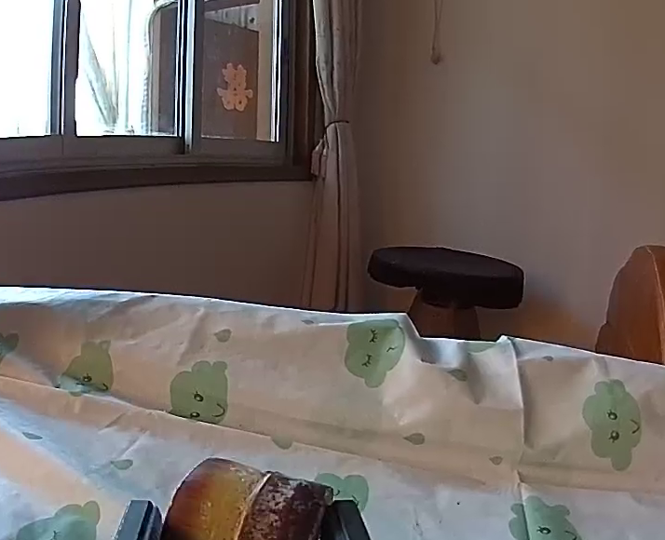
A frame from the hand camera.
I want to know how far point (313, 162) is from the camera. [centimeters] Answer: 239.6cm
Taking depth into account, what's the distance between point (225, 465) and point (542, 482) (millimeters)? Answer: 273mm
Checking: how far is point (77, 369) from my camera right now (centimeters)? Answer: 39.6cm
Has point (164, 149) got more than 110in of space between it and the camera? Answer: Nope
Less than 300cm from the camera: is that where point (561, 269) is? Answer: Yep
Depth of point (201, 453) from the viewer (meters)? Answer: 0.326m
